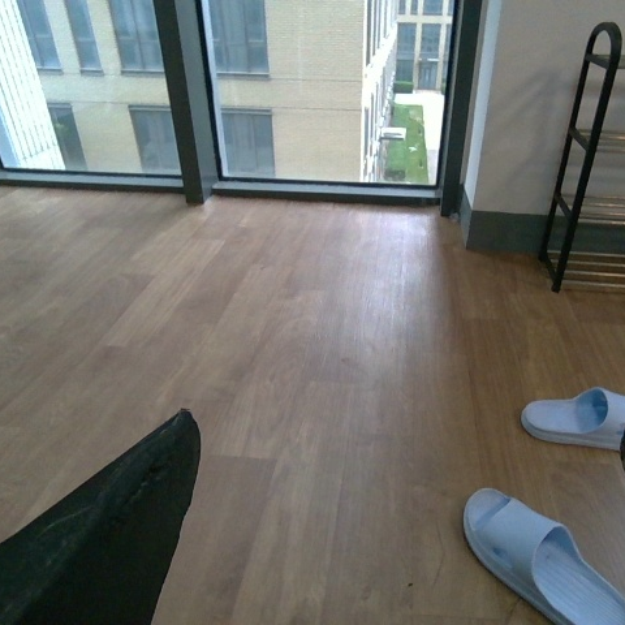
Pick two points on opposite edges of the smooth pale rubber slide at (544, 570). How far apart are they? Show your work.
Physical size ≈ 8.7 cm
Edge pixels: (523, 597), (571, 538)
Apparent size = √((571 − 523)² + (597 − 538)²) = 76 px
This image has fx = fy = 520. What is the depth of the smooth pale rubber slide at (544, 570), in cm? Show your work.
Depth = focal length × physical size / apparent size = 520 × 8.7 / 76 = 59.5 cm
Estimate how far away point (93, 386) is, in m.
0.875
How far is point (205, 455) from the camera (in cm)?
74.8
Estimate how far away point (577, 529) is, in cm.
65.8
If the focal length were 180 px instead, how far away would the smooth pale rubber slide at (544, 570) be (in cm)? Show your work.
Depth = focal length × physical size / apparent size = 180 × 8.7 / 76 = 20.6 cm
